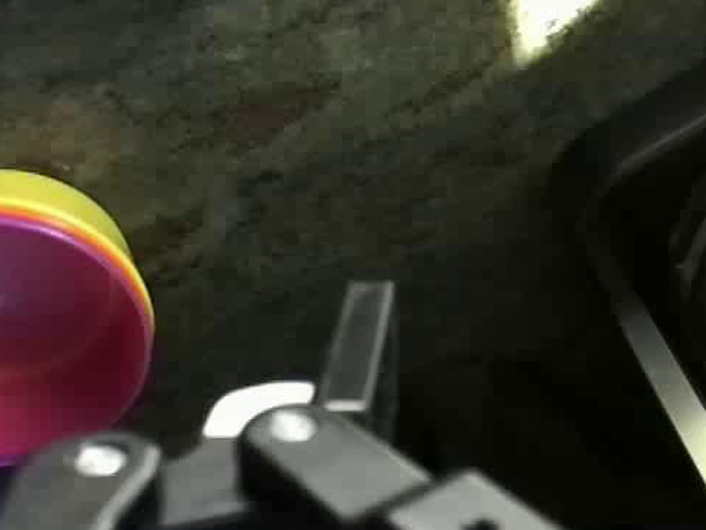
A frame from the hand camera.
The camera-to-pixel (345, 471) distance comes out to 4.3 inches.
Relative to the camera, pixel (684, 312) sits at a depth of 17.7 inches.
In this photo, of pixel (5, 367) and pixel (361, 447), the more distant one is pixel (5, 367).
